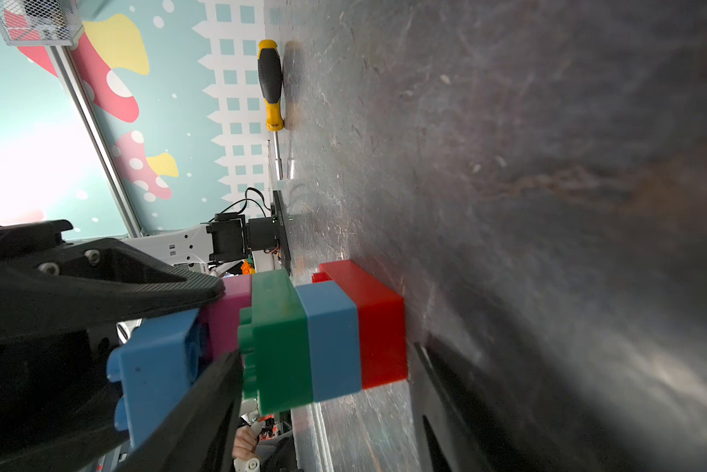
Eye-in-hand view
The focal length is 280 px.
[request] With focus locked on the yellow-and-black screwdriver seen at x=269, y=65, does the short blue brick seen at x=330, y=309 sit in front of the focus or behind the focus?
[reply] in front of the focus
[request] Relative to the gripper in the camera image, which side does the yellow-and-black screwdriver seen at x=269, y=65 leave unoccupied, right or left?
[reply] right
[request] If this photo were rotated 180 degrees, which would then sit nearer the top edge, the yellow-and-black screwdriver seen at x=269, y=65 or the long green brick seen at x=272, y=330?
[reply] the long green brick
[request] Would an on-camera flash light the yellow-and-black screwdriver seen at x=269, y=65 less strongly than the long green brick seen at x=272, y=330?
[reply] yes
